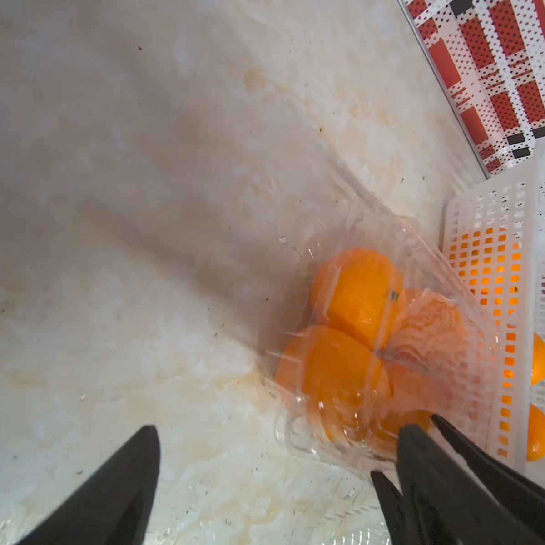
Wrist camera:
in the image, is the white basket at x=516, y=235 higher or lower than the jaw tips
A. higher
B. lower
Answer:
A.
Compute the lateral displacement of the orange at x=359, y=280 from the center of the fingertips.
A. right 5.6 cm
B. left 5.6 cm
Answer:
A.
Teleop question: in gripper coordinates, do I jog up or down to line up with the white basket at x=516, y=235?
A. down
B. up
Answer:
A.
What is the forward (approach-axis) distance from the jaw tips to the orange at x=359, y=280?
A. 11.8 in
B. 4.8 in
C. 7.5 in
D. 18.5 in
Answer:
B.
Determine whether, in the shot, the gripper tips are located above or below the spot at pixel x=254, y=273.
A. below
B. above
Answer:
A.
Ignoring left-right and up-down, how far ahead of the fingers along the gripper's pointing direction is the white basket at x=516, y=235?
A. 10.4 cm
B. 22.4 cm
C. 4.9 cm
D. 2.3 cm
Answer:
B.
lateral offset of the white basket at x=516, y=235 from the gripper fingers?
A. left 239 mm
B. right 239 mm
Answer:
B.
